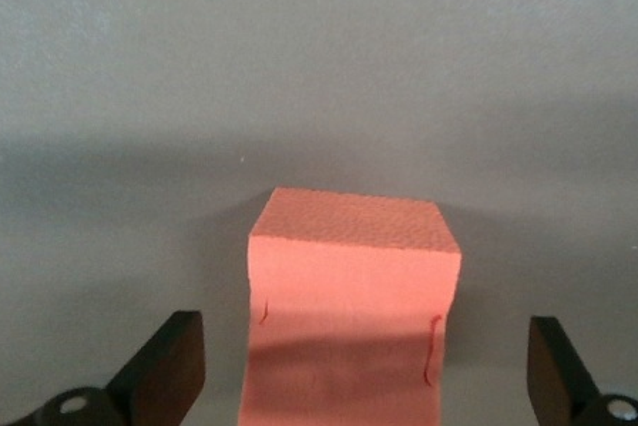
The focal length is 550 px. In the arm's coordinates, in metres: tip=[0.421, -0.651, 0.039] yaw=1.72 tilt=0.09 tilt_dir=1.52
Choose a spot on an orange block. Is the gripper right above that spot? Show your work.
Orange block: at (351, 271)
Going straight down, the gripper lands at: (367, 347)
Offset right in the picture ≈ -0.004 m
Offset up in the picture ≈ 0.029 m
Picture right, in the arm's axes = (cos(yaw), sin(yaw)) = (cos(1.72), sin(1.72)) = (-0.149, 0.989)
Picture up, in the arm's axes = (-sin(yaw), cos(yaw)) = (-0.989, -0.149)
Move = offset right × picture right + offset up × picture up = -0.004 × (-0.149, 0.989) + 0.029 × (-0.989, -0.149) = (-0.028, -0.008) m
Goal = tip + move = (0.421, -0.651) + (-0.028, -0.008) = (0.393, -0.659) m
Length of the move = √((-0.028)² + (-0.008)²) = 0.029 m
Lined up (within 0.02 m)? 0.029 ≥ 0.02, so no
